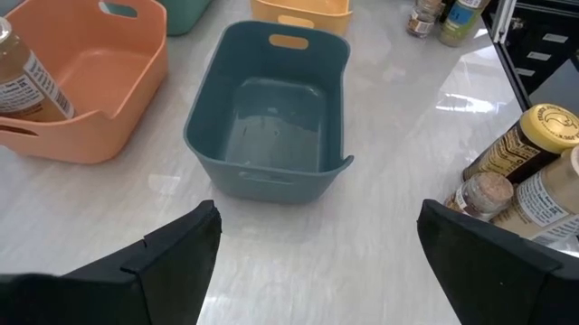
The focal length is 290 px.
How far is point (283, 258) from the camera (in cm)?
27.0
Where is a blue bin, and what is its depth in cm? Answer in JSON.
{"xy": [264, 127], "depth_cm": 35.0}
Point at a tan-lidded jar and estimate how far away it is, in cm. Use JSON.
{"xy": [34, 102], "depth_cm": 26.2}
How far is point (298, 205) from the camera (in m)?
0.303
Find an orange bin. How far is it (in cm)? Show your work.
Position in the image: (324, 14)
Endpoints: (253, 17), (350, 17)
Apparent size = 350 − 253 = 97 px
Real size ≈ 12.7 cm
Depth = focal length × real size ÷ apparent size = 290 × 12.7 ÷ 97 = 38.0 cm
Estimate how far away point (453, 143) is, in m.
0.375
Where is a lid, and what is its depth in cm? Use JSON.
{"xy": [549, 123], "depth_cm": 24.9}
